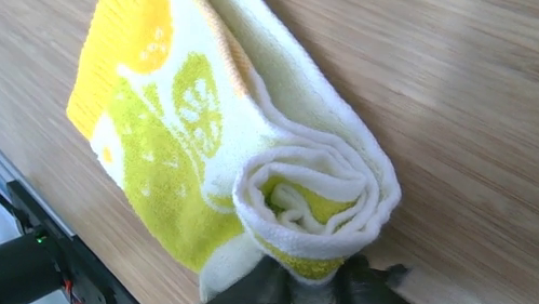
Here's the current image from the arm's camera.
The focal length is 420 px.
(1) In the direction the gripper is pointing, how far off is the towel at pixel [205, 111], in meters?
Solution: The towel at pixel [205, 111] is 0.04 m ahead.
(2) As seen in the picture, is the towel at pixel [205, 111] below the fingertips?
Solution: No.
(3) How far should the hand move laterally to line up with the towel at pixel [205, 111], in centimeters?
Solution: That's 4 cm left.
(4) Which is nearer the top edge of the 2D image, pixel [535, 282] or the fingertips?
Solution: The fingertips are nearer the top of the 2D image than pixel [535, 282].
